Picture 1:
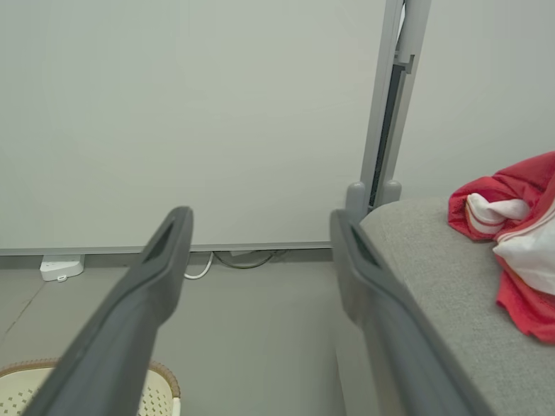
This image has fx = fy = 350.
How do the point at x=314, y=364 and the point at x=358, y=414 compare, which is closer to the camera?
The point at x=358, y=414, I think.
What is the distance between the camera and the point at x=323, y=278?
Maybe 33.4 in.
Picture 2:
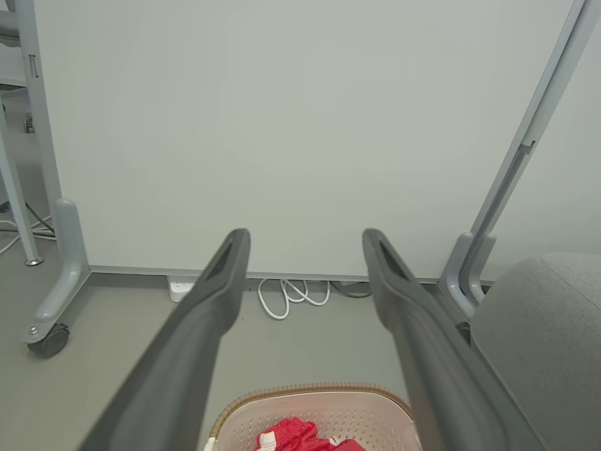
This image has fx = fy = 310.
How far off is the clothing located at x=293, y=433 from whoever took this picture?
16.9 in.
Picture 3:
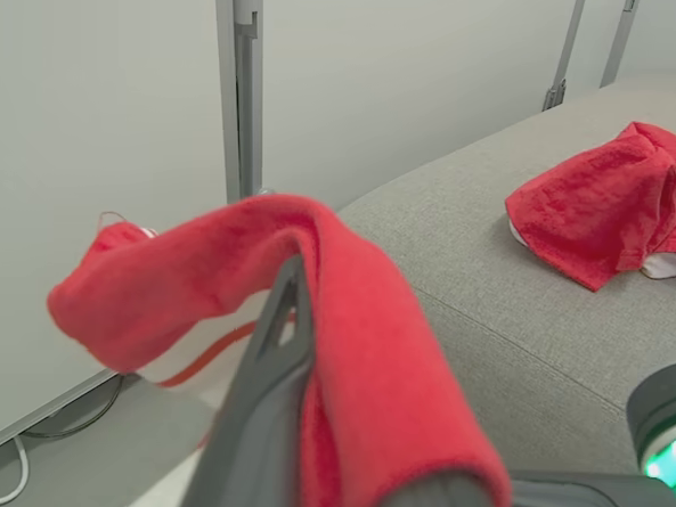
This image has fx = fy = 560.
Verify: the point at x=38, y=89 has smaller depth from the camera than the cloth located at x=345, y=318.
no
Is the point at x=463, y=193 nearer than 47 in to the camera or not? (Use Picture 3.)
yes
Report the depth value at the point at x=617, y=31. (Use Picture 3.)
It's about 54.6 in away.
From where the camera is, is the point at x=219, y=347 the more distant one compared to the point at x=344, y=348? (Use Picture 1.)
yes
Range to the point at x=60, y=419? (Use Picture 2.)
About 19.8 in.
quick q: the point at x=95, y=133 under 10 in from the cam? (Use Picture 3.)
no
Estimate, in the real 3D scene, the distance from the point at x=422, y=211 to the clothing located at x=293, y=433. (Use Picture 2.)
approx 21.7 in
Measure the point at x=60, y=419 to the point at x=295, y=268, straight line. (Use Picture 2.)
Estimated: 20.3 in.
